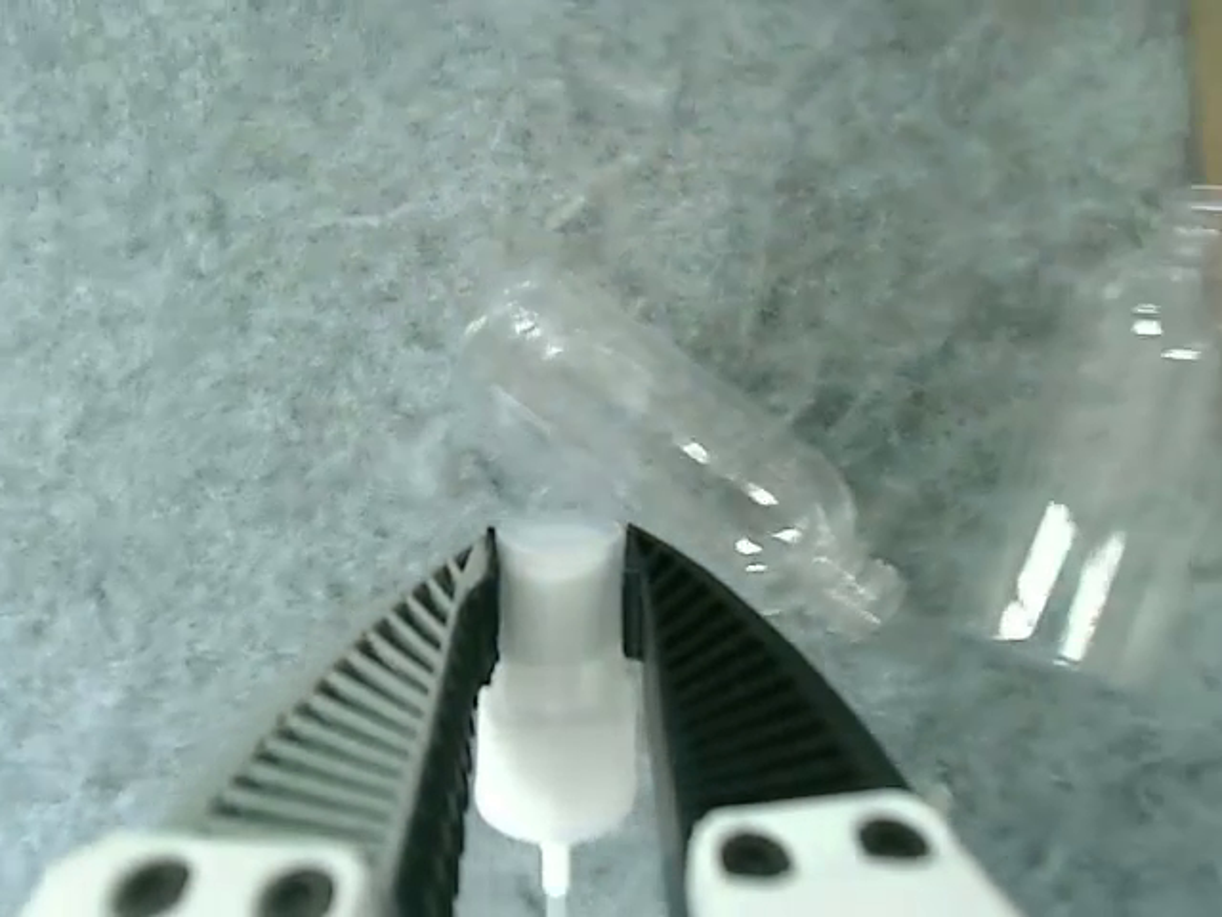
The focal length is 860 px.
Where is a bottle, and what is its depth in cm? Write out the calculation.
Location: (690, 457)
Opposite edges: (483, 309), (894, 610)
Span in the image = √((894 - 483)² + (610 - 309)²) = 509 px
True span ≈ 12.6 cm
Depth = focal length · true span / span in the image = 860 · 12.6 / 509 = 21.3 cm
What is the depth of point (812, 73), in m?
0.21
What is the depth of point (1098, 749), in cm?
20.1
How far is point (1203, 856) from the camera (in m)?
0.20
